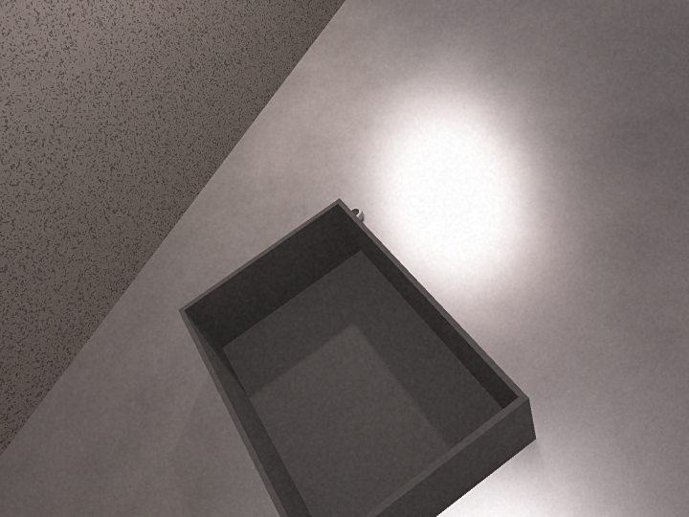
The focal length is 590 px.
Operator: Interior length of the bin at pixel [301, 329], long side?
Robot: 8 in.
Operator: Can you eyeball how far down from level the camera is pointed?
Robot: 49°.
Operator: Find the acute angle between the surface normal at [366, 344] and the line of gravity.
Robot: 0°.
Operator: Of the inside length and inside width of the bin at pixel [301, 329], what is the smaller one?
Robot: 6 in.
